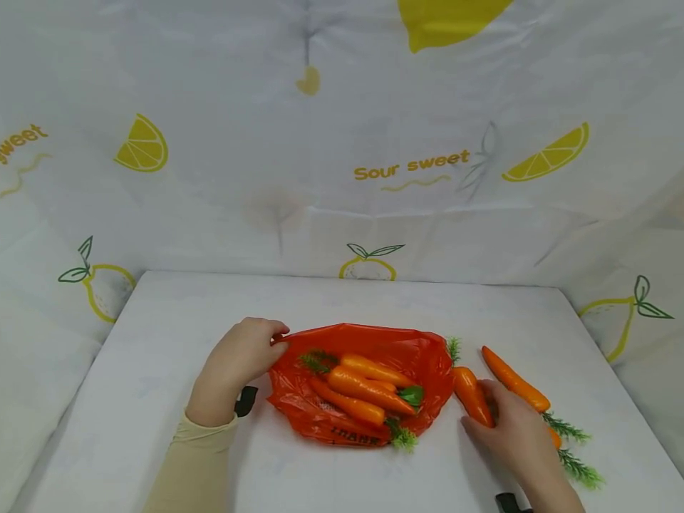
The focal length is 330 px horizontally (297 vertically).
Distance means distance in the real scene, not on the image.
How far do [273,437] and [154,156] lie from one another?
51.6 cm

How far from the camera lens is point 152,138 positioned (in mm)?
455

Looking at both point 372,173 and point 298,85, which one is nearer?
point 298,85

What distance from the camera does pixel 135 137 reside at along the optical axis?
0.454 m

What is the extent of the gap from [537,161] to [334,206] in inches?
13.03

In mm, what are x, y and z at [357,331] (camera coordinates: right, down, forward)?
(26, 142, 572)

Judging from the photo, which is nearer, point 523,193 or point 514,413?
point 514,413

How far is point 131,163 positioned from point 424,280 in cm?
63.1

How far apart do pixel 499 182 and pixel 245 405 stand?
0.556 meters

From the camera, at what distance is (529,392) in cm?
59.5

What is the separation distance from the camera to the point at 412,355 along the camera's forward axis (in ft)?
2.173

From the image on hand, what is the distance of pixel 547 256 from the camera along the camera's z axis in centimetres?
70.7

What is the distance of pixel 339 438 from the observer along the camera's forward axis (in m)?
0.506

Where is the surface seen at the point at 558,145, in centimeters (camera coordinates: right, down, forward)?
(32.5, -18.6, 52.3)

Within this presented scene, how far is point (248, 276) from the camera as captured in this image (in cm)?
79.9

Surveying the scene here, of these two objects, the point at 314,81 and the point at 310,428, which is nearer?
the point at 314,81

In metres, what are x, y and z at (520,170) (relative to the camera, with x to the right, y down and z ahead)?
(0.286, -0.154, 0.555)

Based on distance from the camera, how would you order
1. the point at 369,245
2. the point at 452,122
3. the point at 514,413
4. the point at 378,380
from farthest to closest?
the point at 369,245 → the point at 378,380 → the point at 514,413 → the point at 452,122

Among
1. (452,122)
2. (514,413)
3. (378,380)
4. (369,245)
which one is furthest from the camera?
(369,245)

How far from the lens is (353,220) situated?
614 mm

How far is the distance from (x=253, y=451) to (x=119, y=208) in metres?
0.502

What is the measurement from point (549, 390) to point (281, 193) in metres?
0.646

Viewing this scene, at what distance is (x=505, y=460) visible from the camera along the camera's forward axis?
0.473 metres
